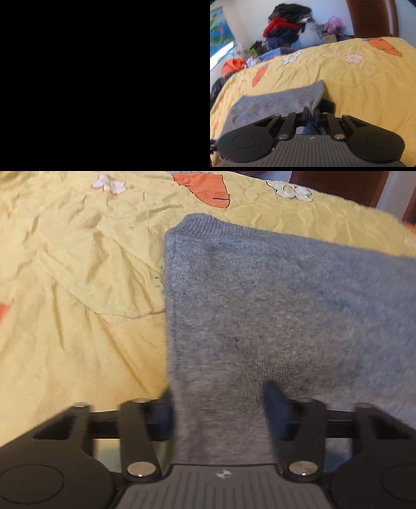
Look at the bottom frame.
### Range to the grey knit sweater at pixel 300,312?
7.5in.

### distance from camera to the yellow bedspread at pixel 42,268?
8.2in.

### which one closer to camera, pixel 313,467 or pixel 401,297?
Pixel 313,467.

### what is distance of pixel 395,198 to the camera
69.4in.

